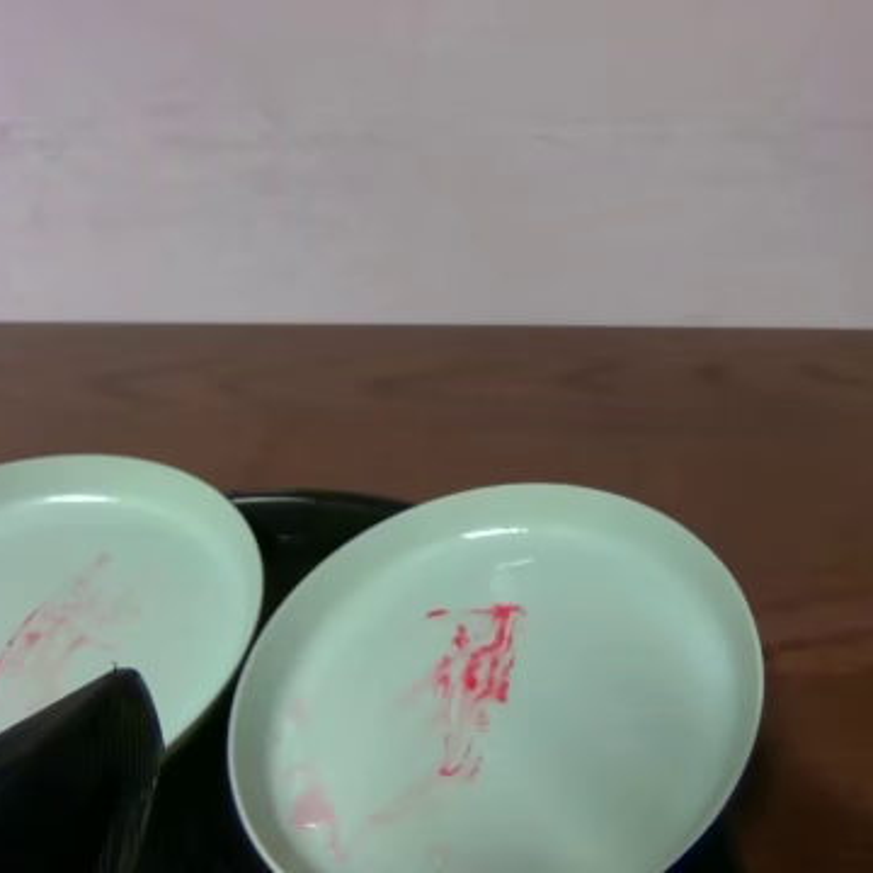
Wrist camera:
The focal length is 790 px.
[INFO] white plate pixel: <505, 665>
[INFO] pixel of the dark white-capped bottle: Not in view.
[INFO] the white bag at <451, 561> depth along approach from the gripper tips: Can't see any white bag.
